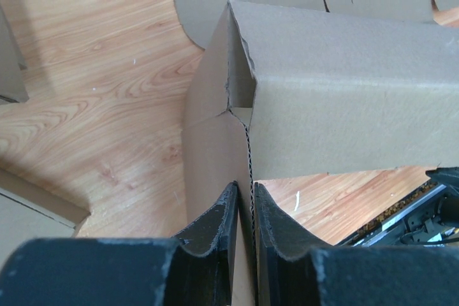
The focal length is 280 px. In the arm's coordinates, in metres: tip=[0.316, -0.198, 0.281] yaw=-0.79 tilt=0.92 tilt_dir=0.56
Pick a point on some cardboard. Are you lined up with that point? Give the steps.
Cardboard: at (21, 213)
Spot straight below the gripper: (194, 166)
Gap right in the image ~ -0.191 m
Gap up in the image ~ -0.050 m
Image right, in the arm's axes = (cos(yaw), sin(yaw)) = (cos(-0.79), sin(-0.79)) = (0.704, -0.710)
Image up, in the arm's axes = (-sin(yaw), cos(yaw)) = (0.710, 0.704)
Move = gap right * image right + gap up * image up = -0.191 * (0.704, -0.710) + (-0.050) * (0.710, 0.704) = (-0.170, 0.100) m
New position = tip + move = (0.316, -0.198) + (-0.170, 0.100) = (0.146, -0.098) m
Distance to move = sqrt((-0.170)**2 + 0.100**2) = 0.197 m
Lined up (within 0.02 m)? 0.197 >= 0.02, so no
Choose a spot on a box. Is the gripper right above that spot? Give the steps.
Box: at (342, 94)
Spot straight below the gripper: (194, 166)
Gap right in the image ~ 0.040 m
Gap up in the image ~ 0.048 m
Image right, in the arm's axes = (cos(yaw), sin(yaw)) = (cos(-0.79), sin(-0.79)) = (0.704, -0.710)
Image up, in the arm's axes = (-sin(yaw), cos(yaw)) = (0.710, 0.704)
Move = gap right * image right + gap up * image up = 0.040 * (0.704, -0.710) + 0.048 * (0.710, 0.704) = (0.062, 0.005) m
New position = tip + move = (0.316, -0.198) + (0.062, 0.005) = (0.378, -0.193) m
Distance to move = sqrt(0.062**2 + 0.005**2) = 0.062 m
Lined up (within 0.02 m)? 0.062 >= 0.02, so no
